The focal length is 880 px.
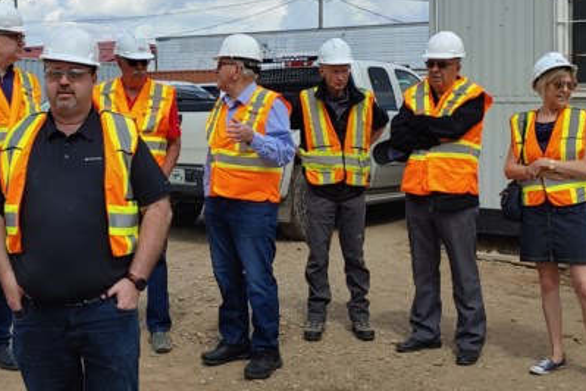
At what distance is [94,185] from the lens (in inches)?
125

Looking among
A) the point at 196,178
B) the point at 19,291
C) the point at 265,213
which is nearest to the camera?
the point at 19,291

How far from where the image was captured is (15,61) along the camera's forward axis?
16.2ft

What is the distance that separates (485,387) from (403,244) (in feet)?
14.6

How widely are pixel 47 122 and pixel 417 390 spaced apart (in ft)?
9.46

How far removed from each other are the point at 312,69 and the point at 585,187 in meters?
4.67

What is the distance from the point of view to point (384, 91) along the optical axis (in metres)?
10.4

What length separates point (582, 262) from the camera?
5.24m

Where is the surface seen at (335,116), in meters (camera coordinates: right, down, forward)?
(0.27, -0.52, 5.88)

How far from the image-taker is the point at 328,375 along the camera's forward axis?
542 cm

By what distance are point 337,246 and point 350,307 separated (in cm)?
358

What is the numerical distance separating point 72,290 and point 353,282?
3.30m

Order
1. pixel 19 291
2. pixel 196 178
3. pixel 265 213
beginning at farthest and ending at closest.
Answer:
pixel 196 178 → pixel 265 213 → pixel 19 291

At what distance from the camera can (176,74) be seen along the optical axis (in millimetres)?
32419

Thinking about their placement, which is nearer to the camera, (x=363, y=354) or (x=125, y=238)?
(x=125, y=238)

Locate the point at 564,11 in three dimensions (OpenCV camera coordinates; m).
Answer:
(2.58, -1.79, 8.78)

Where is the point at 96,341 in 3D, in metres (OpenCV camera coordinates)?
(-0.73, 0.54, 3.21)

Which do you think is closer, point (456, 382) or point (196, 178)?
point (456, 382)

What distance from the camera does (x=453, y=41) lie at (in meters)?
5.68

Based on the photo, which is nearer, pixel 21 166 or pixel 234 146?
pixel 21 166

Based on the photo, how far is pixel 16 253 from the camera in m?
3.18

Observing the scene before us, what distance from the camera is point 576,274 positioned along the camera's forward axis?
17.3 ft

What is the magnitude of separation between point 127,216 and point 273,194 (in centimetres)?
216
